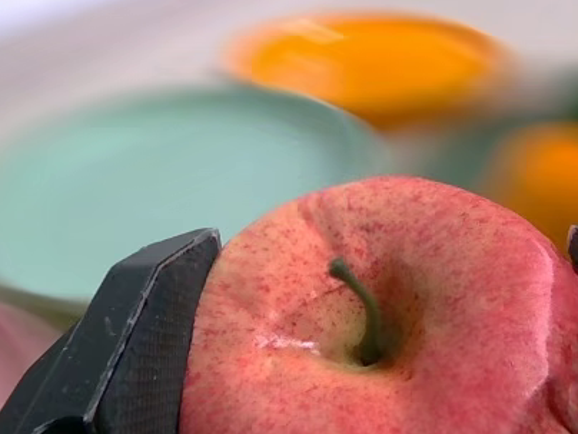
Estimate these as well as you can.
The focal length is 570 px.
### Which is farther from the spot the photo was taken from, the spot at 455,406 or the spot at 268,312?
spot at 268,312

### Find the depth of the spot at 195,364. Use mm. Digits only.
82

### Find the depth of the spot at 562,295. Use mm. Digits only.
75

### how far is the spot at 268,312 from the spot at 562,295 in real life
Use mm. Digits only.
43

### What depth would a depth sensor at the camera report for the spot at 528,345? Use mm. Digits only.
69

